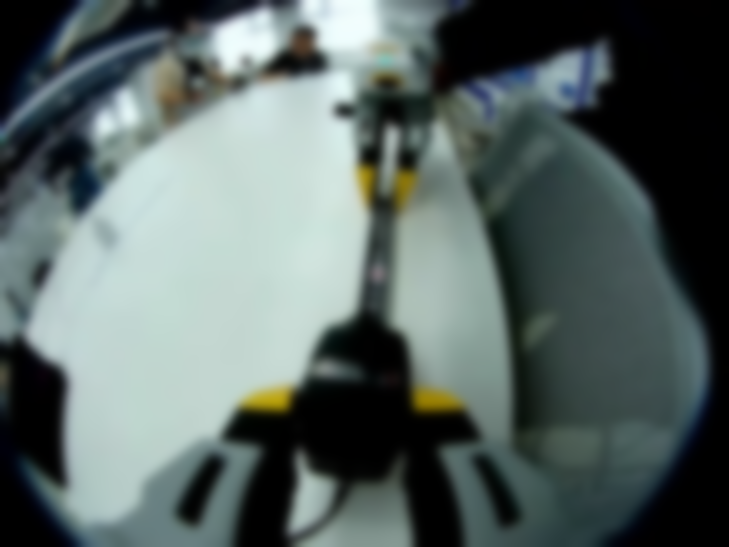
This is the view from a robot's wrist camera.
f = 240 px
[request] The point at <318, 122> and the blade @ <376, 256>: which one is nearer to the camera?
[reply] The blade @ <376, 256>
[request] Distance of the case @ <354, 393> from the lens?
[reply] 8.0 cm
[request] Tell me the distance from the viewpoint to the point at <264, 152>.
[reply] 39.2 cm
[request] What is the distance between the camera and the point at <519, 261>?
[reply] 21.8 cm
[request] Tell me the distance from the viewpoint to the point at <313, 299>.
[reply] 20.7 cm
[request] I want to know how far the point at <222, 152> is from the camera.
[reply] 42.5 cm
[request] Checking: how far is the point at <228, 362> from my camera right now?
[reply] 17.3 cm
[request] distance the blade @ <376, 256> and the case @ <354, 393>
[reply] 15.7 cm
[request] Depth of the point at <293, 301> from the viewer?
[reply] 20.6 cm
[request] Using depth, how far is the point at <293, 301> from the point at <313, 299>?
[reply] 1.8 cm
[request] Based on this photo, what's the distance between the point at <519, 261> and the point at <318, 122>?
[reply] 50.3 cm
